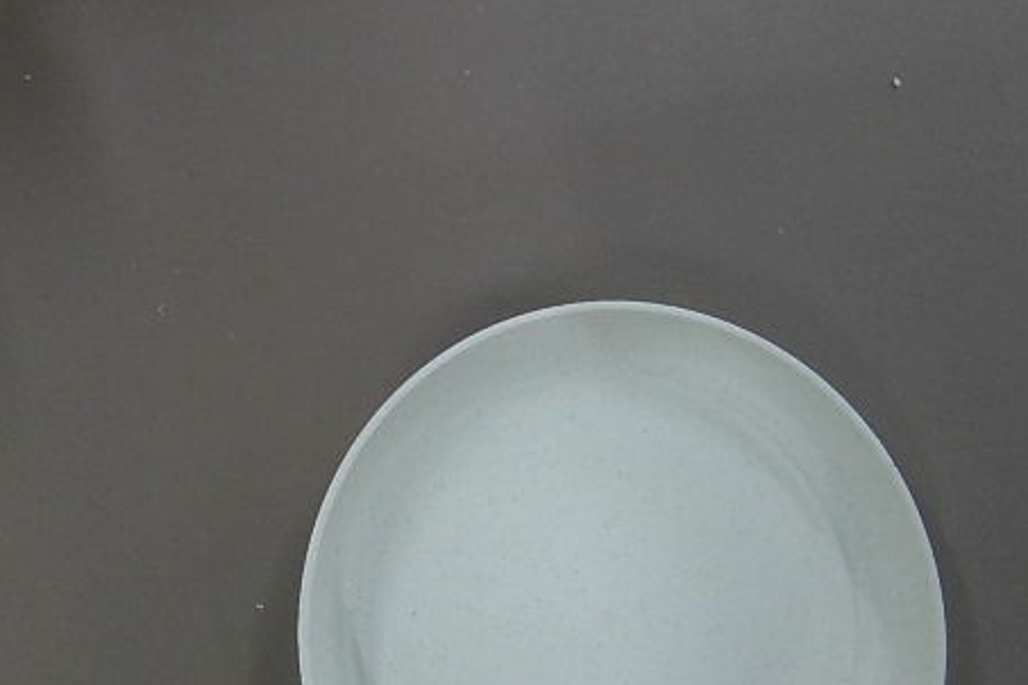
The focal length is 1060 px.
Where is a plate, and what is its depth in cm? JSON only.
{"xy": [622, 645], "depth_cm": 33.6}
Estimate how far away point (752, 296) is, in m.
0.37
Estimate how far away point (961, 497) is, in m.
0.36
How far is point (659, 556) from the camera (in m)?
0.34
